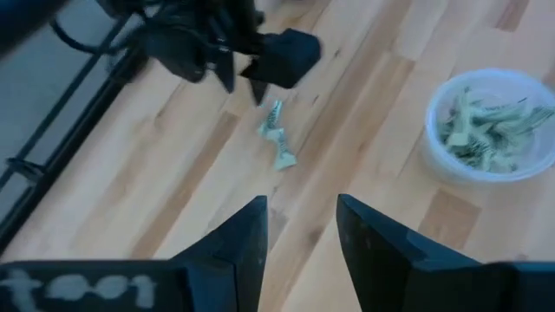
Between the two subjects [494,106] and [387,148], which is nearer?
[494,106]

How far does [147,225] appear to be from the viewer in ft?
1.26

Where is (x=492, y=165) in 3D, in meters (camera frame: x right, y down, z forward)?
(0.196, 0.006, 0.255)

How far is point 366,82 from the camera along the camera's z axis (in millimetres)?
376

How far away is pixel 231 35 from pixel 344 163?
195 millimetres

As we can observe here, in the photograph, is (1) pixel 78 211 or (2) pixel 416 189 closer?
(2) pixel 416 189

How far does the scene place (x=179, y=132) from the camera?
0.42 meters

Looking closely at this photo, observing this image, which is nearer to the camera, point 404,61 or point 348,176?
point 348,176

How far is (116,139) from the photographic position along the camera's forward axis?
0.44 meters

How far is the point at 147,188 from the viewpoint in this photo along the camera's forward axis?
15.83 inches

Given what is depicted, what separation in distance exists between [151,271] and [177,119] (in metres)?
0.42

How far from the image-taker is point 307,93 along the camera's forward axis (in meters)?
0.39

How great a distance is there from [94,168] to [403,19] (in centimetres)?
51.2

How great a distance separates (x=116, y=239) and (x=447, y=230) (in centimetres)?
42.1

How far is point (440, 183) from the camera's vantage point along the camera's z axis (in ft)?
1.04

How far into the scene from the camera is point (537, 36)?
344mm

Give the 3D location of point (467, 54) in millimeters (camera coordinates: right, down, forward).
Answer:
(242, -135, 357)
